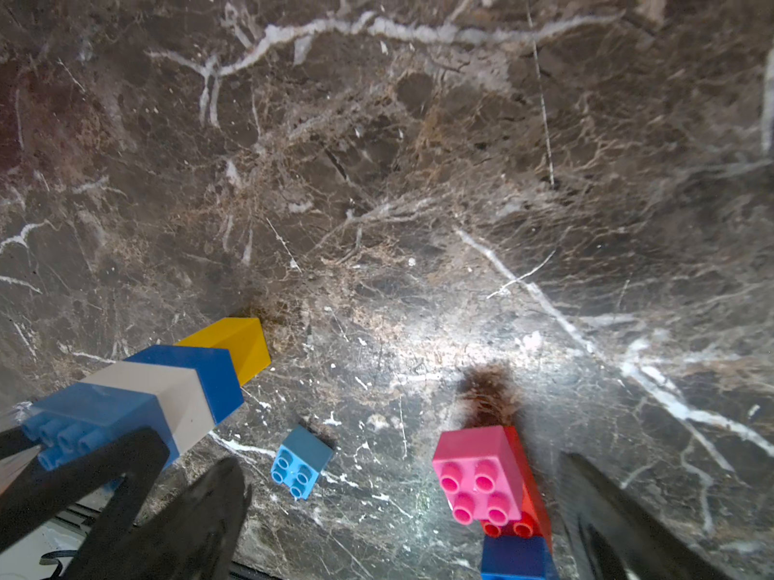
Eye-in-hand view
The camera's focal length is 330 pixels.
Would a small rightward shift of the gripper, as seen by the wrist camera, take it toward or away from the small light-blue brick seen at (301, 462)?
Away from.
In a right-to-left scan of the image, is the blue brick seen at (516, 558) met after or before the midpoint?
Before.
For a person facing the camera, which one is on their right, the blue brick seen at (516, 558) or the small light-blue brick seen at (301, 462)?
The small light-blue brick.
